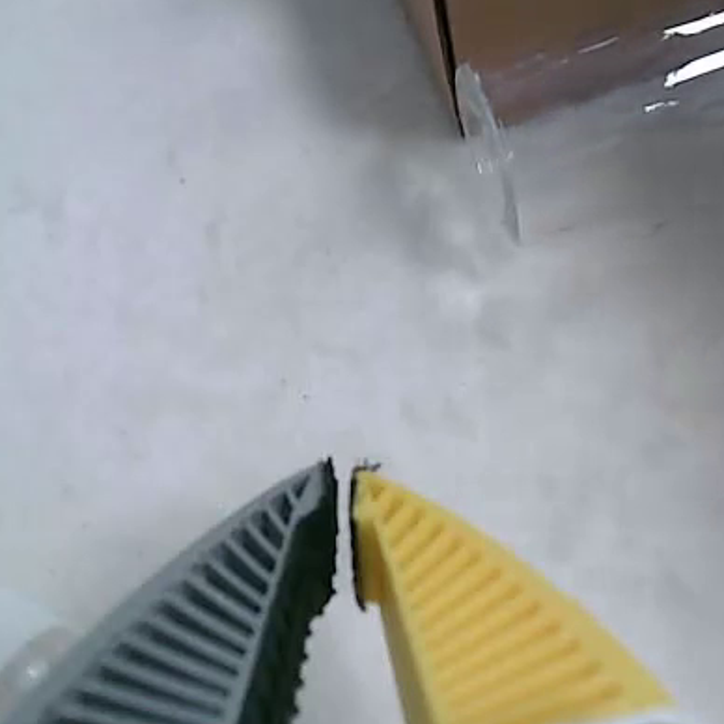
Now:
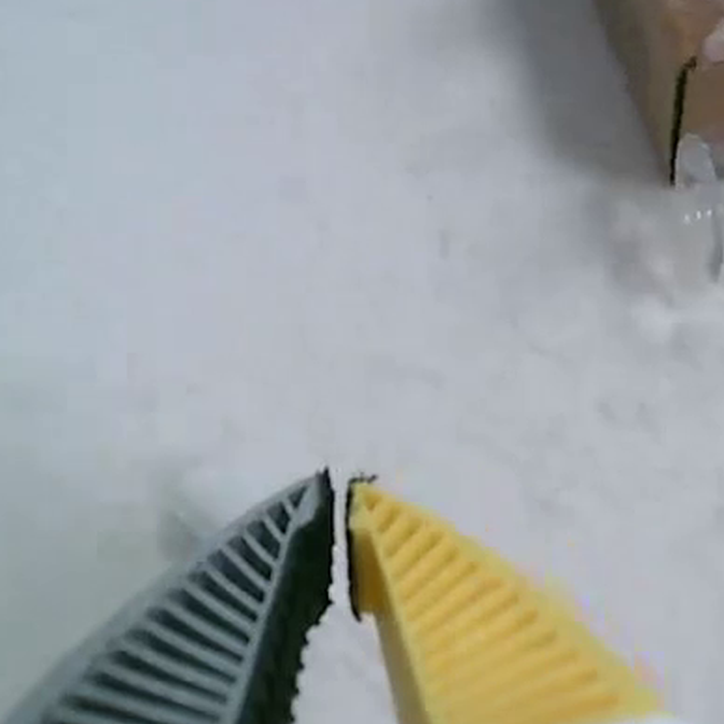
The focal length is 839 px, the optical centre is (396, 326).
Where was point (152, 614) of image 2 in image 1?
on the gripper
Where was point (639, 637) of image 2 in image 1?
hidden
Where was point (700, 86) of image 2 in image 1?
[461, 0]
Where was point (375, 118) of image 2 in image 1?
[120, 95]
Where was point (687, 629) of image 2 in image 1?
hidden
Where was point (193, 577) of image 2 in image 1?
on the gripper
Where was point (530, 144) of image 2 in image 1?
[302, 107]
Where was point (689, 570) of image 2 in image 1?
hidden
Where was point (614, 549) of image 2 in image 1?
hidden
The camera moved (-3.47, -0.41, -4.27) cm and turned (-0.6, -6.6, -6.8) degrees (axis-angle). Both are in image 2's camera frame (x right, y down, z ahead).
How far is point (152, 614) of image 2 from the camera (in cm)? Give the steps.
Same point in image 1: it moves with the camera, so can't triangulate
Depth ≈ 9.4 cm
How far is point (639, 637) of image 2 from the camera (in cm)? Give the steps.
Same point in image 1: hidden, so can't triangulate
Depth ≈ 19.6 cm
